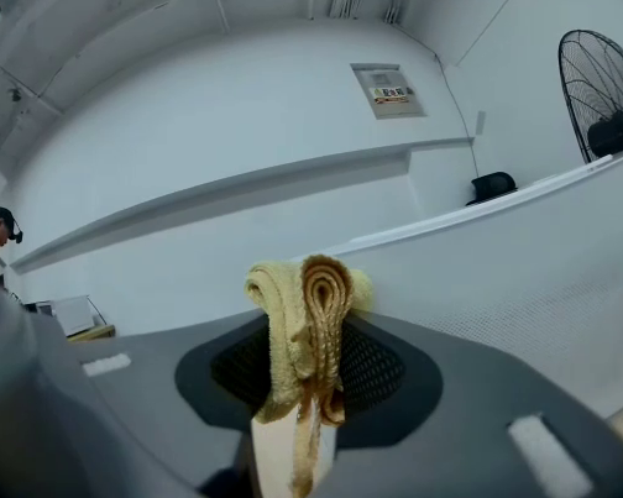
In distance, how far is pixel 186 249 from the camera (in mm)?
1065

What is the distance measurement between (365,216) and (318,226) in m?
0.297

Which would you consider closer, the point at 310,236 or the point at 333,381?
the point at 333,381

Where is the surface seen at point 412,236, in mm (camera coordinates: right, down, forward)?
(61, -6, 106)

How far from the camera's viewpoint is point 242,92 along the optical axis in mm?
916

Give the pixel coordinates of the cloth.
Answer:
(307, 323)

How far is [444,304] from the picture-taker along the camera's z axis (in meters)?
0.102

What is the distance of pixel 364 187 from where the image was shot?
1105 mm

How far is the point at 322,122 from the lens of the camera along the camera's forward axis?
944 mm

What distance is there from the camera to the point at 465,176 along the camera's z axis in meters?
1.023

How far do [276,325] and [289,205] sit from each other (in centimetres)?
106.0

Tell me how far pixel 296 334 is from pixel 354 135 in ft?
3.772

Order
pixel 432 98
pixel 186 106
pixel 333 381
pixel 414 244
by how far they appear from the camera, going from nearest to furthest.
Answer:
1. pixel 333 381
2. pixel 414 244
3. pixel 186 106
4. pixel 432 98

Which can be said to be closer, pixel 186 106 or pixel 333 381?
pixel 333 381

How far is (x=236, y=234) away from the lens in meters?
1.079

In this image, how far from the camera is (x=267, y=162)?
931 mm

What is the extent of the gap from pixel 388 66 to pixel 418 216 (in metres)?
1.234

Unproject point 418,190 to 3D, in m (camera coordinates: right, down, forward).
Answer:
(0.709, -0.366, 1.089)
